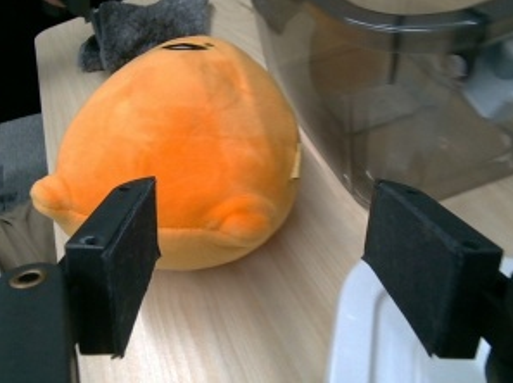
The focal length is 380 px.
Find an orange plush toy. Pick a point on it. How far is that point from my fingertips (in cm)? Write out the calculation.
Where the fingertips would meet: pixel (255, 197), depth ≈ 11.2 cm
Orange plush toy: pixel (183, 121), depth ≈ 16.4 cm
Ahead = object depth − fingertip depth = 16.4 − 11.2 = 5.2 cm
Right of the fingertips ≈ -2.7 cm
Down from the fingertips ≈ -3.0 cm
Total distance = √(ahead² + right² + down²) = √(5.2² + (-2.7)² + (-3.0)²) = 6.6 cm
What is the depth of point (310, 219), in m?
0.233
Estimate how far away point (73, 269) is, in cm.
6.8
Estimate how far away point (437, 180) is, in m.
0.206
